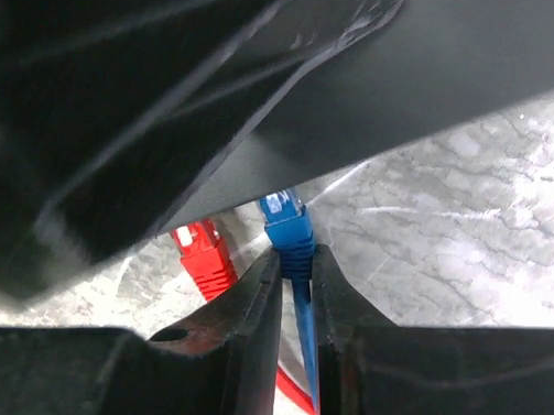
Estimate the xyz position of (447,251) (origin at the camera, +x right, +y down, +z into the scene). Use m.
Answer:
(0.059, 0.015, 0.145)

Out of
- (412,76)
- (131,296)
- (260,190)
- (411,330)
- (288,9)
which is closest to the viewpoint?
(411,330)

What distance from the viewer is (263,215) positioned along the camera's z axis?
0.145 m

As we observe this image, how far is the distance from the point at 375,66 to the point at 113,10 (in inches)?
3.14

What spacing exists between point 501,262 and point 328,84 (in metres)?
0.088

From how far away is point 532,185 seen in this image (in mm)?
134

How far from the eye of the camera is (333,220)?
0.480 ft

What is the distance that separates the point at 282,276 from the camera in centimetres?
14.6

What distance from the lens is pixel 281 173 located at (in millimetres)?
129

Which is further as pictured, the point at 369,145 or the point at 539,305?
the point at 539,305

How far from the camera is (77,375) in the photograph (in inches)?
1.32

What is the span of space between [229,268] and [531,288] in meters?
0.106

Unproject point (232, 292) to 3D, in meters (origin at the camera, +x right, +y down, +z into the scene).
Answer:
(-0.010, 0.019, 0.101)

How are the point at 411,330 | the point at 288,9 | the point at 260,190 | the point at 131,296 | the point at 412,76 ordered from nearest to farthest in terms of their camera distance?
the point at 411,330, the point at 288,9, the point at 412,76, the point at 260,190, the point at 131,296

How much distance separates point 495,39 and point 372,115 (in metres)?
0.036

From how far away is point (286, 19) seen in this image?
66 millimetres

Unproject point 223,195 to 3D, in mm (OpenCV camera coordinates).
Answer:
(-16, -4, 133)

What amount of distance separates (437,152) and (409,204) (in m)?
0.019

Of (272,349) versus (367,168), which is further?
(367,168)

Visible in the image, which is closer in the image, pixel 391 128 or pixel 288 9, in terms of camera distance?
pixel 288 9

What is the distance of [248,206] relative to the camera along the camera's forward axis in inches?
5.83

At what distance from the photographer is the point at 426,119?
11.7 centimetres

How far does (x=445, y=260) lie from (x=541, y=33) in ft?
0.251
